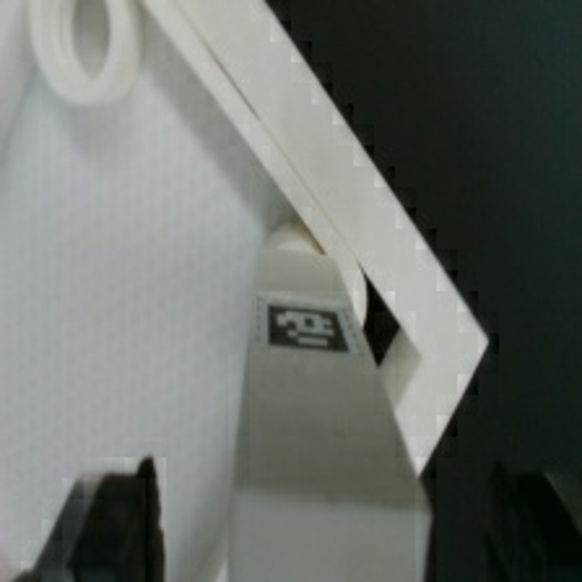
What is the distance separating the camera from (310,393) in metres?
0.084

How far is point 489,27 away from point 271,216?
111 mm

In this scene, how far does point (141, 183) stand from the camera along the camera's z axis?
0.621ft

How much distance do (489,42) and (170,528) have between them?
0.205 m

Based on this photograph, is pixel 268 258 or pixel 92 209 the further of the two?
pixel 92 209

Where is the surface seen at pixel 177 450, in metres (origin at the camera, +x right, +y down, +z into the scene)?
(-0.059, 0.047, 0.208)

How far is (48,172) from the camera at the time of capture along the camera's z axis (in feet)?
0.614

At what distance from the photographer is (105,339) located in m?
0.199

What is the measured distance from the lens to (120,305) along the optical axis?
0.197m

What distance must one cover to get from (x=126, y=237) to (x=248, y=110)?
0.241 feet

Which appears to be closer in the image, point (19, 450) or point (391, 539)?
point (391, 539)

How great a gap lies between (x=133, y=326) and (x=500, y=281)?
0.180 m

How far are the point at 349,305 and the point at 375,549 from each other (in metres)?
0.067

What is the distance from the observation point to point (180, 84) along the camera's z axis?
0.184 meters

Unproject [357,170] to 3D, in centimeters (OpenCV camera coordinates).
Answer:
(2.5, -2.7, 16.7)

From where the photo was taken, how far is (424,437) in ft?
0.603

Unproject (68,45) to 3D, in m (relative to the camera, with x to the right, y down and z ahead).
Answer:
(-0.095, -0.057, 0.173)

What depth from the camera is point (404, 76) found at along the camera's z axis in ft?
0.619

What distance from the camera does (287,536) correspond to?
62mm

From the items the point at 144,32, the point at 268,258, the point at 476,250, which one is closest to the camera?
the point at 268,258

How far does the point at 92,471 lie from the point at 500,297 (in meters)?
0.210

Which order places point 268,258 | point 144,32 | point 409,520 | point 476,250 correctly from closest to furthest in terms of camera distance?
1. point 409,520
2. point 268,258
3. point 144,32
4. point 476,250

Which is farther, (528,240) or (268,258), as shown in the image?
(528,240)
